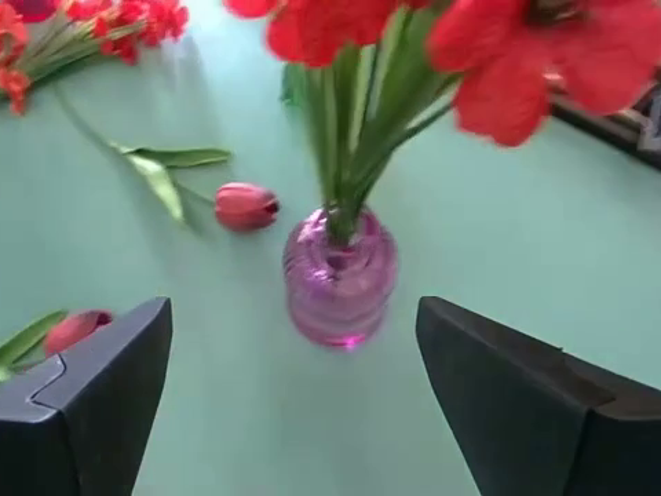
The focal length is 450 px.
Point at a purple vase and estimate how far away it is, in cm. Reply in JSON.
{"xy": [338, 280], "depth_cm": 21.4}
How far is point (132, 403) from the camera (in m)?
0.081
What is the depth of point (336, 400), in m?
0.289
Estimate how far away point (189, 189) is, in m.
0.360
